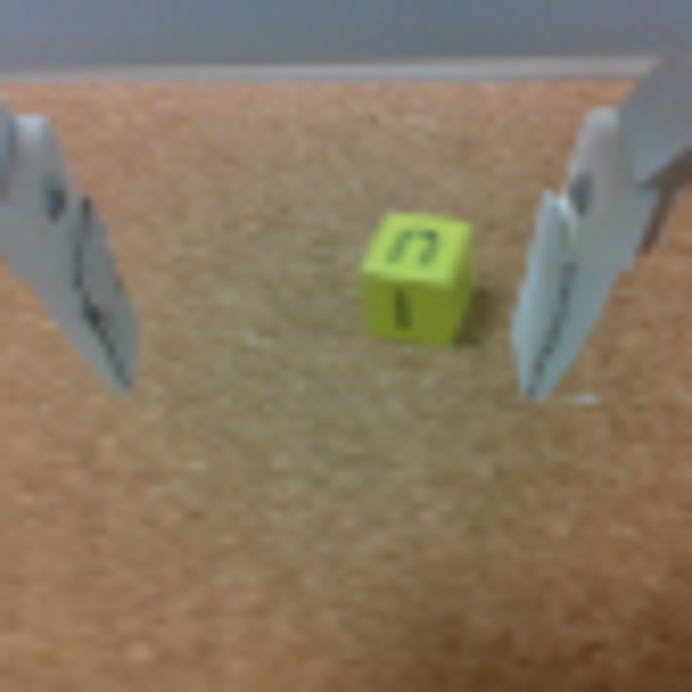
Find the depth of point (259,284). [centimetres] Answer in JSON.
Answer:
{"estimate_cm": 37.0}
Which one's further back, point (325,308) or point (531,94)? Answer in JSON.
Answer:
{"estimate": "point (531,94)"}
camera to point (226,374) distance pls
[centimetres] Answer in JSON.
Answer:
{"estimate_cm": 33.8}
Next, the distance between point (300,284) and the yellow block located at (416,275). [centimetres] Answer in JSON.
Answer:
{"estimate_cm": 7.4}
Is the yellow block located at (416,275) or point (300,284) the nearer one? Answer in JSON.
Answer:
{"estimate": "yellow block located at (416,275)"}
Give me the depth of point (564,621). [centimetres] Answer in JSON.
Answer:
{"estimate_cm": 25.5}
depth from camera for point (350,589)
[centimetres] Answer in JSON.
Answer:
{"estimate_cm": 27.1}
